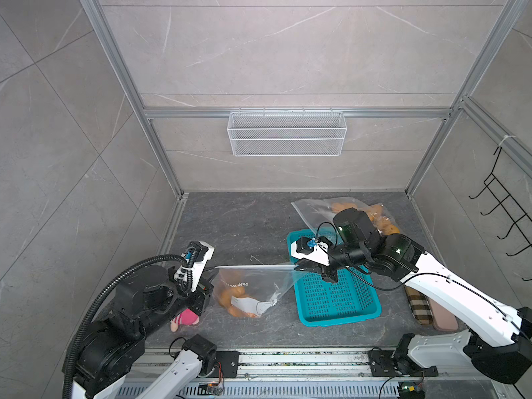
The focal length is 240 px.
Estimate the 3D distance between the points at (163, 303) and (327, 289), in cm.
63.6
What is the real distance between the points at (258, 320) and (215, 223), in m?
0.47
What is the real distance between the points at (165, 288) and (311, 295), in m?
0.60
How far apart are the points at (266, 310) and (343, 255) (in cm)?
30.0
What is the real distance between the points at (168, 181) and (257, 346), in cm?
84.6
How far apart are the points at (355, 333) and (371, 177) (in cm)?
73.1
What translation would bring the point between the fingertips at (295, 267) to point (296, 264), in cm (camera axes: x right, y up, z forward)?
0.2, 1.0, -1.0
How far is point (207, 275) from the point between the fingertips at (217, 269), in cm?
6.6
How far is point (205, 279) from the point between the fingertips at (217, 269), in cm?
7.8
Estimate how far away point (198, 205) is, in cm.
118.1
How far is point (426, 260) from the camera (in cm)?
45.7
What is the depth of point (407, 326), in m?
0.83
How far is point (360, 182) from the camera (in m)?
1.25
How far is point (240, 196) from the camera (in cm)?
121.4
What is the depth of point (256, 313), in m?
0.70
